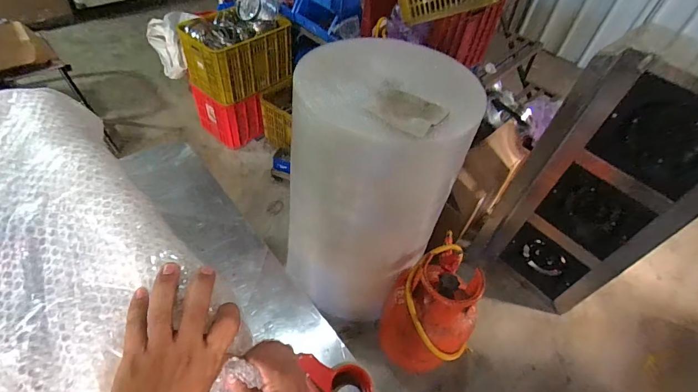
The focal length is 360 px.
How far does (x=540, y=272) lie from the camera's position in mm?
1704

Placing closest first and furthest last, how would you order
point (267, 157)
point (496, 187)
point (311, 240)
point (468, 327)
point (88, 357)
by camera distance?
point (88, 357) < point (468, 327) < point (311, 240) < point (496, 187) < point (267, 157)

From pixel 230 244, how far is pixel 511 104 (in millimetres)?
1552

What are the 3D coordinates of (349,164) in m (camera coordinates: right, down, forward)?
(0.001, -0.089, 1.032)

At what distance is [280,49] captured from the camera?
80.07 inches

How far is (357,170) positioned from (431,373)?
0.90 m

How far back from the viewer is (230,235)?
3.061 feet

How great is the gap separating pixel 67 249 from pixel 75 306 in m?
0.06

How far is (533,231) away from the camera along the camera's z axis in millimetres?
1607

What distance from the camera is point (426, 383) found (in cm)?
139.3

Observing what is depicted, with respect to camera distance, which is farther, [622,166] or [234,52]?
[234,52]

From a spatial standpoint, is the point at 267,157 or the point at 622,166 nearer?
the point at 622,166

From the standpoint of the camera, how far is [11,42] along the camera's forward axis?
1.59 m

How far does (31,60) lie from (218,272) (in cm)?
161.1

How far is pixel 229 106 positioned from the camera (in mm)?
2024

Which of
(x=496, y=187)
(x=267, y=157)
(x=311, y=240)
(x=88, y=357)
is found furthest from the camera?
(x=267, y=157)

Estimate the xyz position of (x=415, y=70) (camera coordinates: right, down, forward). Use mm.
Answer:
(194, -370, 1061)

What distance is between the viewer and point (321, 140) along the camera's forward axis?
3.245 feet

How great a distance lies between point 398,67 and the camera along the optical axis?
41.74 inches

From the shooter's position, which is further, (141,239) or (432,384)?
(432,384)

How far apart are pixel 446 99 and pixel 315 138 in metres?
0.36

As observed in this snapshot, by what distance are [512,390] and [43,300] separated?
1694 millimetres

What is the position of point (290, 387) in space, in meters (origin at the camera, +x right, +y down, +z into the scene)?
(-0.068, 0.224, 0.422)
